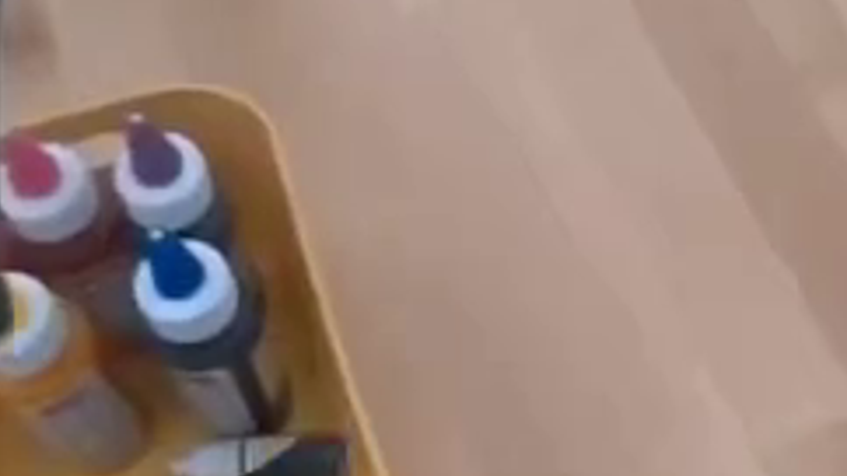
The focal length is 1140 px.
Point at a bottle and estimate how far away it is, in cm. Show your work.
Pixel: (40, 372)
Opposite edges: (22, 413), (93, 345)
Size in pixels = sqrt((93 - 22)^2 + (413 - 345)^2) = 98 px
Physical size ≈ 3.1 cm
Depth = focal length * physical size / size in pixels = 1140 * 3.1 / 98 = 36.1 cm
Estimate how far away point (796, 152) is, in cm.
46.8
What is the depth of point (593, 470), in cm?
40.8
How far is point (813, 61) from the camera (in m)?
0.49
